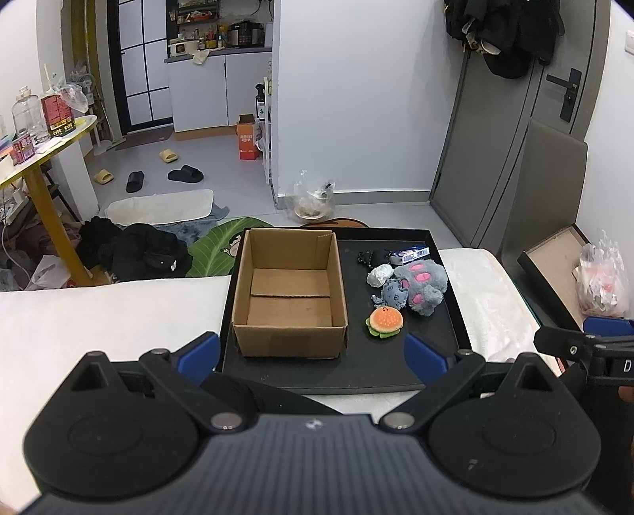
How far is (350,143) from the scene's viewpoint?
4.356ft

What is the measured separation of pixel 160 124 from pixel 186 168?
1348mm

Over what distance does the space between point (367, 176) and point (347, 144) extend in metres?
0.22

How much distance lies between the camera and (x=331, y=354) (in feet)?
1.35

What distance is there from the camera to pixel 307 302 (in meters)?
0.50

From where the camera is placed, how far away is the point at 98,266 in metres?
1.08

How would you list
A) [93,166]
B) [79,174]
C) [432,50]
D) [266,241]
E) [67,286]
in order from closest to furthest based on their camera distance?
[266,241] → [67,286] → [432,50] → [79,174] → [93,166]

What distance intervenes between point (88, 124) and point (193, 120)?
5.506ft

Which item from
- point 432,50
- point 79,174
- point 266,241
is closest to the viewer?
point 266,241

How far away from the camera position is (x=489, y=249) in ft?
3.93

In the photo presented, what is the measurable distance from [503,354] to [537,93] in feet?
3.21

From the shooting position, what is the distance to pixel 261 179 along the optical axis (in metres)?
1.70

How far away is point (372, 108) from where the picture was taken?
1212 mm

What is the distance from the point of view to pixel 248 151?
6.041 feet

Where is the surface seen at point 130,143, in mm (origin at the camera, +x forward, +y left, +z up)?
(2170, 1672, 1114)

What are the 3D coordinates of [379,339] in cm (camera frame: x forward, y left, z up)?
(46.4, -10.8, -12.2)

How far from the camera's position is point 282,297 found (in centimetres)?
50.3

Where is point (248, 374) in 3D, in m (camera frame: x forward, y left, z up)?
(0.407, 0.095, -0.162)

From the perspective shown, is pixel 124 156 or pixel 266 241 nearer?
pixel 266 241

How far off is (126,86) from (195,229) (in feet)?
6.88

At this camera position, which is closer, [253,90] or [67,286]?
[67,286]

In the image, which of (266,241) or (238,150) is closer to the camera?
(266,241)

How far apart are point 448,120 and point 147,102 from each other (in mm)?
2617
